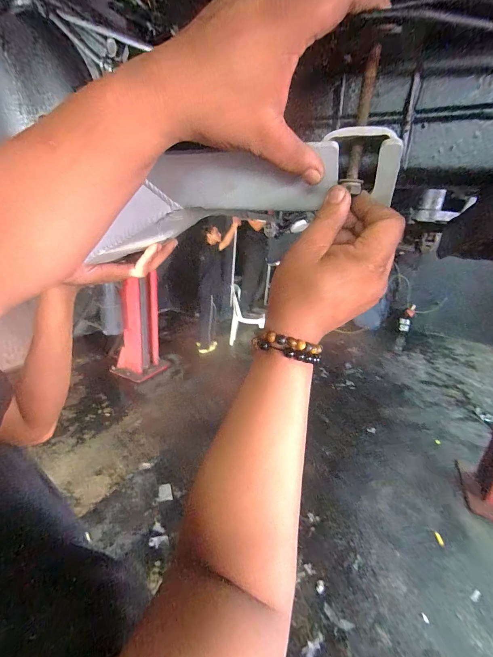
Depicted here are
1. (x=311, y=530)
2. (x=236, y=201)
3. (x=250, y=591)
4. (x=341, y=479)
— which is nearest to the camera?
(x=250, y=591)

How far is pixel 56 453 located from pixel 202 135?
7.215 ft

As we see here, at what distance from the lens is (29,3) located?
0.31 m

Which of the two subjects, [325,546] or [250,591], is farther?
[325,546]

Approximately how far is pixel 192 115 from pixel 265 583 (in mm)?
345

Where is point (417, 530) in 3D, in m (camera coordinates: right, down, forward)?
(0.946, 1.116, 1.601)

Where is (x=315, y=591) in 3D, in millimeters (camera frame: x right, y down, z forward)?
(311, 1185, 1306)

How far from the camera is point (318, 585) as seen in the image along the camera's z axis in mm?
1327

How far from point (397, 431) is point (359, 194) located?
254.6 cm

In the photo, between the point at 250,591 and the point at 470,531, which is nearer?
the point at 250,591

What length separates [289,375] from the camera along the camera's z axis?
249mm

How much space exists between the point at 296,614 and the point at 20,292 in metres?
1.61

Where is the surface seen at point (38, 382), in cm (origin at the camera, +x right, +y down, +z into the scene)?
(-31.8, 8.3, 44.3)

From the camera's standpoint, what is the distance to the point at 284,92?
198mm

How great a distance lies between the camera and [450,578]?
1.39 m

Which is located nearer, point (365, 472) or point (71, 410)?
point (365, 472)

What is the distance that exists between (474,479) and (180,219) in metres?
2.50

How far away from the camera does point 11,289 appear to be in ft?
0.84

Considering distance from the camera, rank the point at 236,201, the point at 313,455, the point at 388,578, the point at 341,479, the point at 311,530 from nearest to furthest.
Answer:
the point at 236,201 < the point at 388,578 < the point at 311,530 < the point at 341,479 < the point at 313,455

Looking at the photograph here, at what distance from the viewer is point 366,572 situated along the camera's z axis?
138.2 cm

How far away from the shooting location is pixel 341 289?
0.23 metres

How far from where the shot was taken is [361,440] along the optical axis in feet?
7.22

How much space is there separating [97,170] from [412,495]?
2258 millimetres
